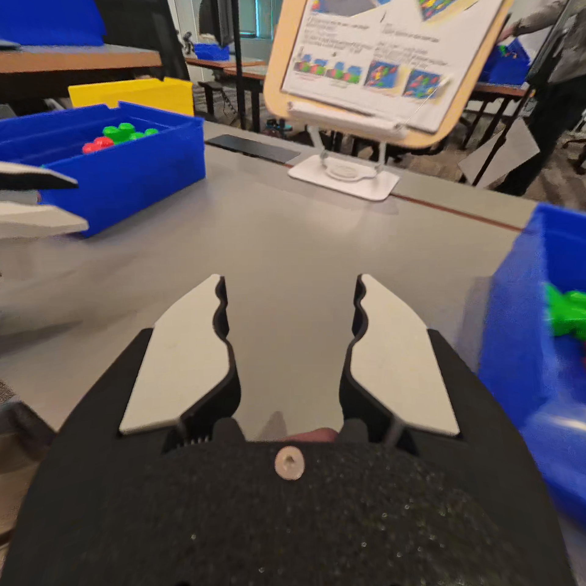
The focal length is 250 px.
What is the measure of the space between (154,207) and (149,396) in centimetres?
44.5

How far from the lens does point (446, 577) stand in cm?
3.7

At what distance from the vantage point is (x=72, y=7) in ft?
2.243

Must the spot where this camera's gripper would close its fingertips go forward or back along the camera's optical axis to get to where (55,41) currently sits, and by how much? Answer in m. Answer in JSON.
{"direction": "forward", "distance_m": 0.546}

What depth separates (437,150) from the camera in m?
1.661

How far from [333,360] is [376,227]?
0.902 feet

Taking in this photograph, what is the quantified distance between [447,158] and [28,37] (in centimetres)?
362.4

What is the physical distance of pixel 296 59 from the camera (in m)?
0.433

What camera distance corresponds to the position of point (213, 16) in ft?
2.725

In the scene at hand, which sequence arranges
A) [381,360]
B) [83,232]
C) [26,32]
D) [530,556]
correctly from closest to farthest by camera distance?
[530,556] → [381,360] → [83,232] → [26,32]

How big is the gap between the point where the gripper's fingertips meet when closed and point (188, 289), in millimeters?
200

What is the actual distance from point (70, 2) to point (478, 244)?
47.31 inches

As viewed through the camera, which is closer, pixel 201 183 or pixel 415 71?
pixel 415 71

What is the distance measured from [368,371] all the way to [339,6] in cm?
58.0

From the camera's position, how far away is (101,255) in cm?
33.0

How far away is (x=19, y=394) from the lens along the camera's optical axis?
20.5cm

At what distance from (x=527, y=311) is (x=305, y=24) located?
1.786ft

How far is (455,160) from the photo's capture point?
296.4cm

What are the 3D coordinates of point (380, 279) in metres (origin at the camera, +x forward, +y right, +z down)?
(0.333, 0.119, -0.018)

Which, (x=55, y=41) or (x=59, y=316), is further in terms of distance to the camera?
(x=55, y=41)

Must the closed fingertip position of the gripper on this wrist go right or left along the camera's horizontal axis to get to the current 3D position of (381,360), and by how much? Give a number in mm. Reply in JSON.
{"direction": "right", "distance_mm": 28}

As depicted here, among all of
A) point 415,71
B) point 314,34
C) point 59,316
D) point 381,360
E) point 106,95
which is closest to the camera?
point 381,360

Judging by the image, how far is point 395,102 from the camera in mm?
390

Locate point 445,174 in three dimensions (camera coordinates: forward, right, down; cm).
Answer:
(262.8, 162.9, -126.4)

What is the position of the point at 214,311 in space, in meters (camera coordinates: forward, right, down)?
(0.097, -0.031, 0.007)

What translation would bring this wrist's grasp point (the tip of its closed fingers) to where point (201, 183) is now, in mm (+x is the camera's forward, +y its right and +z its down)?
(355, -185, -212)
